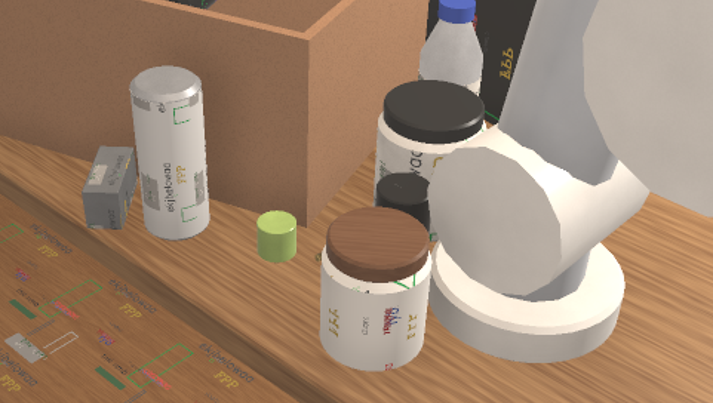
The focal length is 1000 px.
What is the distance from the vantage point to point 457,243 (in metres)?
0.70

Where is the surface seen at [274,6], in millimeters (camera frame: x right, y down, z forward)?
(-84, -200, 1037)

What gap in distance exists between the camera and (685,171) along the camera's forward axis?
0.39 metres

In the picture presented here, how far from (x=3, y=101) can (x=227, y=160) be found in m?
0.23

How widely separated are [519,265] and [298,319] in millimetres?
173

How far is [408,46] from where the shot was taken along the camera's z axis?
0.95 m

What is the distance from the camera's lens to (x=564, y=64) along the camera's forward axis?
1.969 feet

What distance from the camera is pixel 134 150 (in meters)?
0.87

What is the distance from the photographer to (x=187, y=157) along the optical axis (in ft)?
2.51

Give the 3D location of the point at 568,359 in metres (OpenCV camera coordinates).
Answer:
(0.150, 0.112, 0.707)

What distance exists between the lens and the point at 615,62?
1.299 ft

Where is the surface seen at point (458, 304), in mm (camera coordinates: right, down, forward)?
(73, 73, 709)

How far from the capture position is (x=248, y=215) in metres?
0.84

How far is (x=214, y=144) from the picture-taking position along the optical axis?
826mm
